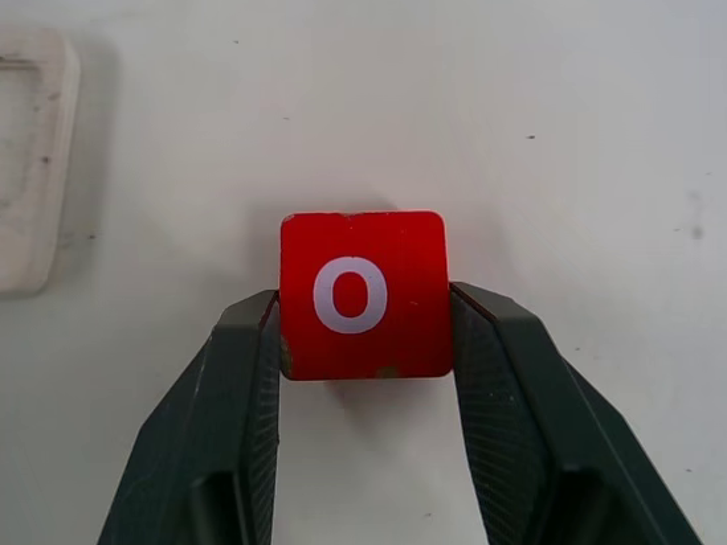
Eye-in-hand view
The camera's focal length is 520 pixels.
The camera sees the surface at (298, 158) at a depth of 12.7 centimetres.
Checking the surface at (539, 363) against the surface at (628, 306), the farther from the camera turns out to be the surface at (628, 306).
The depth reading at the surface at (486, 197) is 12.5 centimetres.
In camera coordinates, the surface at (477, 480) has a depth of 8.4 centimetres.
